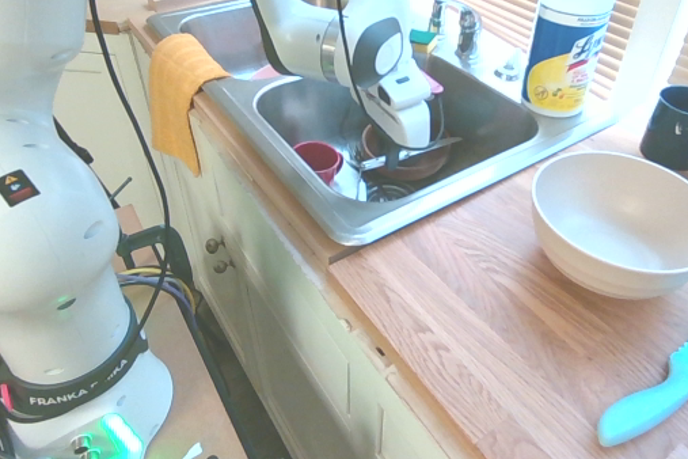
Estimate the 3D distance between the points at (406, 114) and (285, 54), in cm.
18.9
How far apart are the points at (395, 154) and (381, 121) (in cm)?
7.6
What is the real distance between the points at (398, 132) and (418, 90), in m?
0.078
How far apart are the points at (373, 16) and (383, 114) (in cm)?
19.5
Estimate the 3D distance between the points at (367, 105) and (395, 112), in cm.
12.6
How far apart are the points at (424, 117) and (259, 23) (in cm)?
26.3
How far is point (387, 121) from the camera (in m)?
0.821
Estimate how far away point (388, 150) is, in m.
0.879
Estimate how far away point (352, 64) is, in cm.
65.2
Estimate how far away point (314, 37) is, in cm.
67.1
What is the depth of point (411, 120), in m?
0.758
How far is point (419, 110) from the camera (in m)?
0.762
